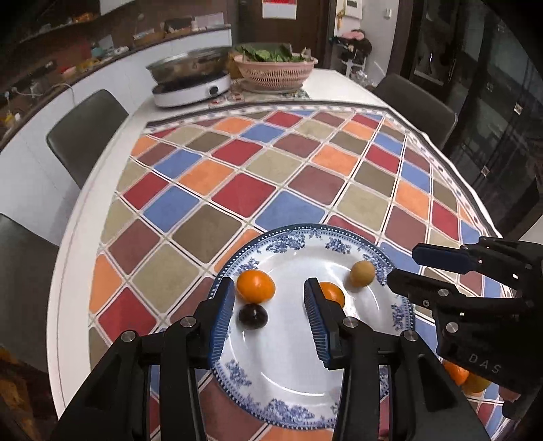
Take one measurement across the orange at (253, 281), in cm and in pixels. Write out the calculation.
Actual span: about 3.2 cm
Opposite edges: (249, 269), (261, 302)
Span in the image = sqrt((261 - 249)^2 + (302 - 269)^2) = 35 px
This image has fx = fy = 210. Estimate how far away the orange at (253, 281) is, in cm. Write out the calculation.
Distance from the camera = focal length * actual span / span in the image = 210 * 3.2 / 35 = 19.2 cm
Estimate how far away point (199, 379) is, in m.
0.158
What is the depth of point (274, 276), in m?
0.216
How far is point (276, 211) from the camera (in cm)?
27.0
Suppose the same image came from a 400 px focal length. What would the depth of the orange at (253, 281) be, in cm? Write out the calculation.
Distance from the camera = focal length * actual span / span in the image = 400 * 3.2 / 35 = 36.6 cm
